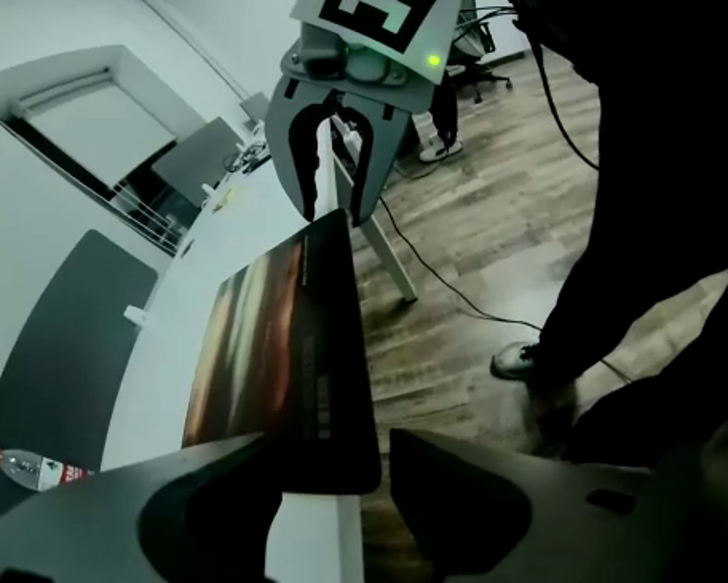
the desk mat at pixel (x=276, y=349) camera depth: 17.4 cm
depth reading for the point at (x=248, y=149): 78.4 cm
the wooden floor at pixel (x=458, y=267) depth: 108.9 cm
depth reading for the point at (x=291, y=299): 19.8 cm
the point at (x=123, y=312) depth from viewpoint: 42.3 cm
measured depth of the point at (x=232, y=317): 23.0 cm
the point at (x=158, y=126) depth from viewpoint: 98.6 cm
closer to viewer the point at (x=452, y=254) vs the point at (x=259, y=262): The point at (x=259, y=262)
